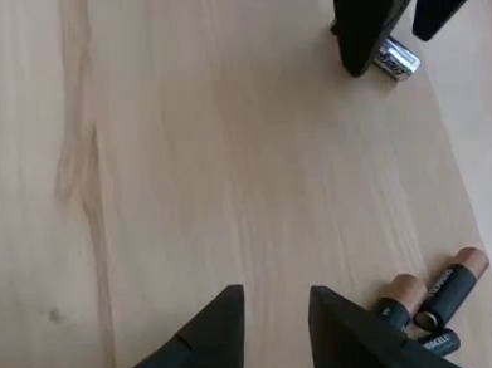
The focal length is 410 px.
The dark battery at x=454, y=284 lies roughly 101 mm from the fingertips.
